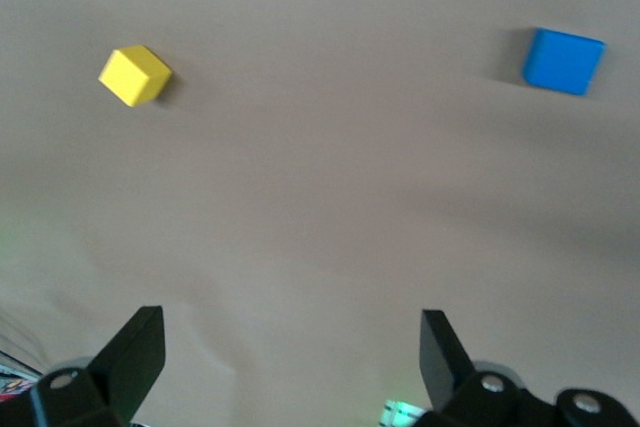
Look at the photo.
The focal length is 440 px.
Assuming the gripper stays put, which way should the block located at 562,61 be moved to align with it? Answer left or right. left
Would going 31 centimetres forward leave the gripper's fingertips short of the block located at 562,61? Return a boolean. false
